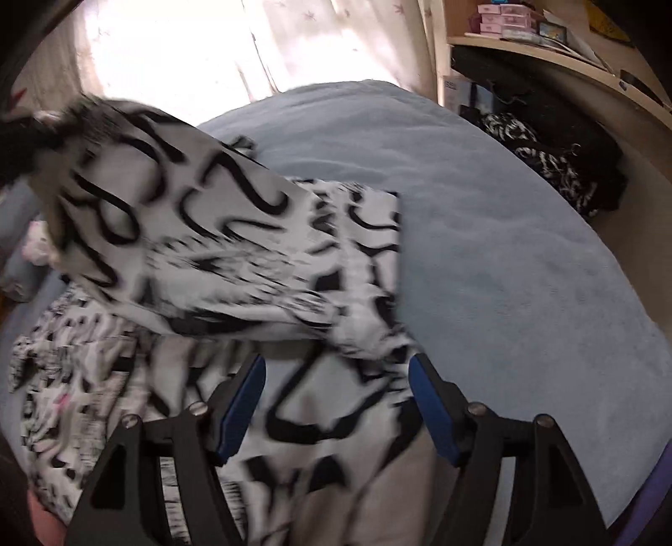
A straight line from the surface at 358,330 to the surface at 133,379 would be twenty-three centimetres long.
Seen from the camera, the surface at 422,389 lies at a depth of nine centimetres.
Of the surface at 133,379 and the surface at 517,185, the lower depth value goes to the surface at 133,379.
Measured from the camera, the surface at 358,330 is seventeen centimetres away.
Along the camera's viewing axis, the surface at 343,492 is eleven centimetres out.
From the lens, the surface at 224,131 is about sixty-five centimetres away.
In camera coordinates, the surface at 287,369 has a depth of eighteen centimetres.
